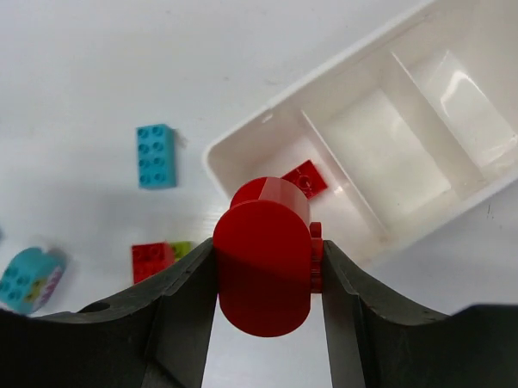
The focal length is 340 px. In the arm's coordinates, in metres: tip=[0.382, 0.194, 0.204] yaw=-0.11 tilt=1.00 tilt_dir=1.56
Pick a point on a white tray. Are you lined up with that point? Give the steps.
White tray: pixel (427, 116)
Going straight down, the gripper lands at: (269, 247)
Error right in the picture ≈ 0.106 m
Error up in the picture ≈ 0.108 m
Picture right, in the arm's axes = (cos(yaw), sin(yaw)) = (cos(-0.11), sin(-0.11)) = (0.994, -0.110)
Picture up, in the arm's axes = (-sin(yaw), cos(yaw)) = (0.110, 0.994)
Move = error right × picture right + error up × picture up = 0.106 × (0.994, -0.110) + 0.108 × (0.110, 0.994) = (0.117, 0.096) m
Goal = tip + move = (0.382, 0.194) + (0.117, 0.096) = (0.499, 0.290) m
Length of the move = √(0.117² + 0.096²) = 0.151 m
Lined up (within 0.02 m)? 0.151 ≥ 0.02, so no
